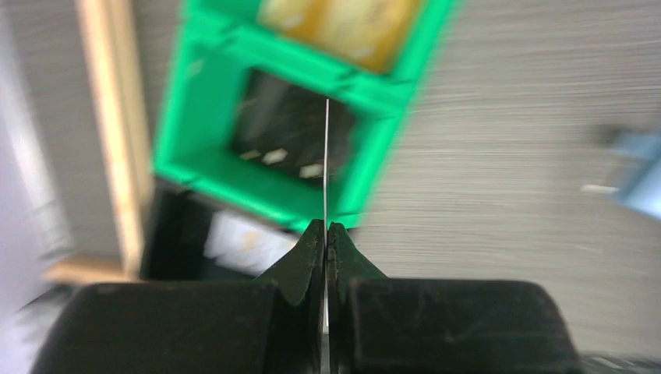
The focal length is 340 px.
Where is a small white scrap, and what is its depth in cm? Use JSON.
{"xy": [273, 156], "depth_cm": 33.6}
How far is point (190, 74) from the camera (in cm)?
25.5
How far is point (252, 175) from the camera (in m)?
0.317
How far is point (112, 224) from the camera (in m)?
0.408
